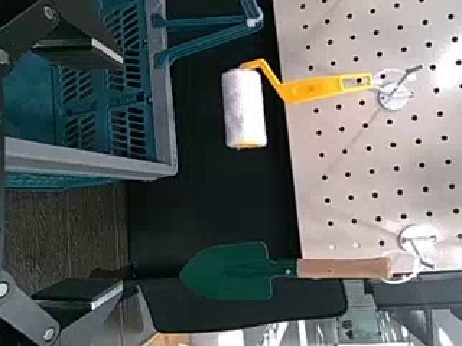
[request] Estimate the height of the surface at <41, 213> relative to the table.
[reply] 0.135 metres
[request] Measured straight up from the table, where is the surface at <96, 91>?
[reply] 0.117 metres
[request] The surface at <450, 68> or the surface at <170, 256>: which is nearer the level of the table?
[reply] the surface at <170, 256>
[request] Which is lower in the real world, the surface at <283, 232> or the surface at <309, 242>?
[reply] the surface at <283, 232>
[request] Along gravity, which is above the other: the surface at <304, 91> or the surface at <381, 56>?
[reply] the surface at <304, 91>
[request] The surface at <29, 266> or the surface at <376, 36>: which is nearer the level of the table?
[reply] the surface at <376, 36>
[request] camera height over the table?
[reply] 0.422 metres
